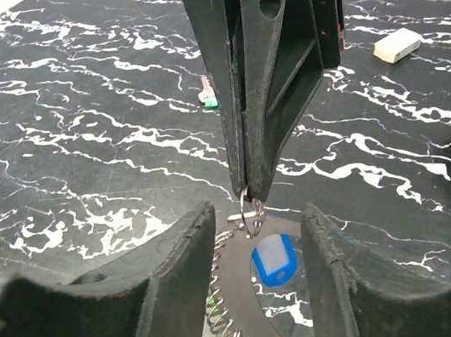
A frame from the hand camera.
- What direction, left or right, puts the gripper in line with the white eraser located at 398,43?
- right
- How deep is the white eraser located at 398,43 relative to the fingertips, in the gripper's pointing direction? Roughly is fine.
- ~32 centimetres
